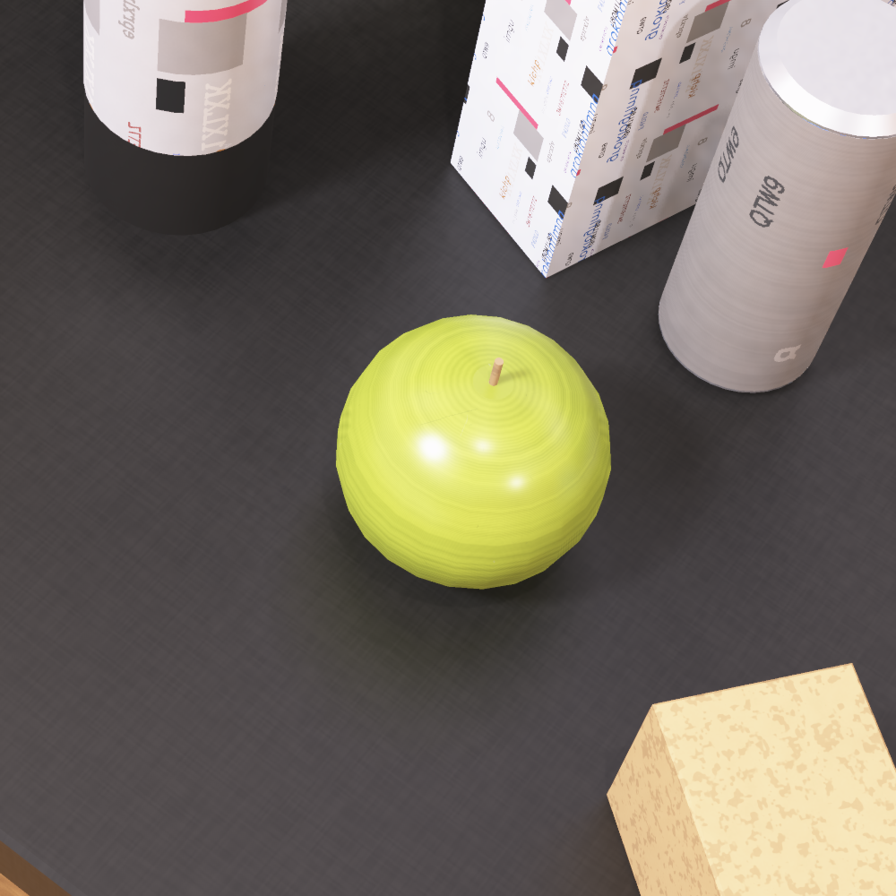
Query: What's the distance from my viewpoint to the spot at column 559, row 408?
Result: 23.7 inches.
Query: Straight-line distance, the can @ column 788, row 197 to the spot at column 218, row 708?
Result: 8.5 inches.
Query: Would you say the spot at column 417, row 526 sits under 50 inches away from the camera?
Result: Yes.
